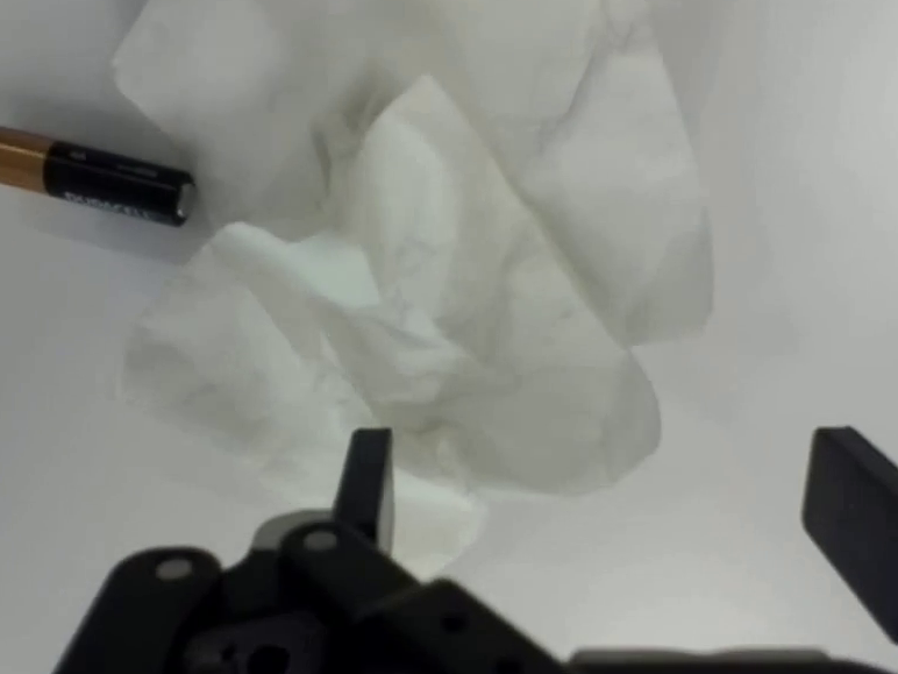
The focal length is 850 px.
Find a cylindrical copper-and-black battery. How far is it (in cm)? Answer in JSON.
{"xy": [97, 178], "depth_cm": 20.0}
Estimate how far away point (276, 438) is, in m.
0.19
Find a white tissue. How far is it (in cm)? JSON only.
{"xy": [441, 205], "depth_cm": 18.2}
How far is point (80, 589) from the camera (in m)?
0.27
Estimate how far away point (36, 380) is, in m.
0.24
